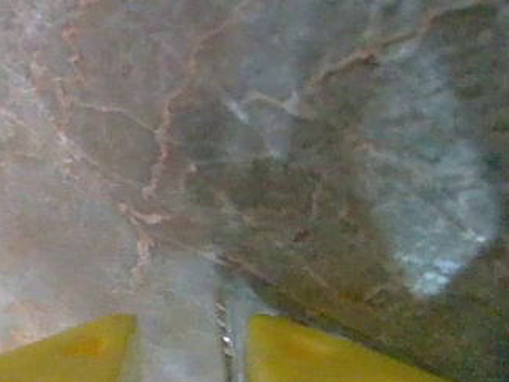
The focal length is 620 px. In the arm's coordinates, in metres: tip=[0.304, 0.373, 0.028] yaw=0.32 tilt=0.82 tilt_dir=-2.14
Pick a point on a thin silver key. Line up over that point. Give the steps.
Thin silver key: at (229, 359)
Going straight down, the gripper lands at: (229, 300)
Gap right in the image ≈ 0.002 m
Gap up in the image ≈ -0.025 m
Image right, in the arm's axes = (cos(yaw), sin(yaw)) = (cos(0.32), sin(0.32)) = (0.949, 0.315)
Image up, in the arm's axes = (-sin(yaw), cos(yaw)) = (-0.315, 0.949)
Move = gap right * image right + gap up * image up = 0.002 * (0.949, 0.315) + (-0.025) * (-0.315, 0.949) = (0.010, -0.023) m
Goal = tip + move = (0.304, 0.373) + (0.010, -0.023) = (0.314, 0.350) m
Distance to move = sqrt(0.010^2 + (-0.023)^2) = 0.025 m
Lined up already (within 0.02 m)? 0.025 >= 0.02, so no
